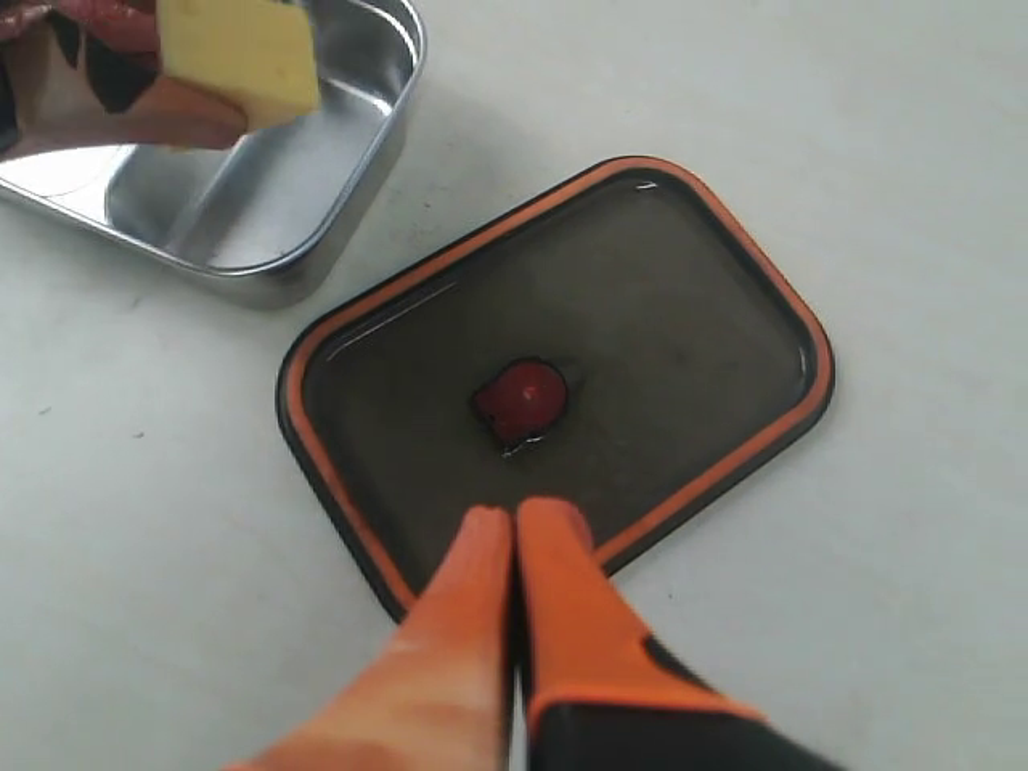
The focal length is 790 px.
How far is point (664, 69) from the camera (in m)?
0.42
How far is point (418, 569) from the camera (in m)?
0.32
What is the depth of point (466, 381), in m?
0.34
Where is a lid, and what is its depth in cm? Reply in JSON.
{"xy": [604, 352], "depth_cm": 35.5}
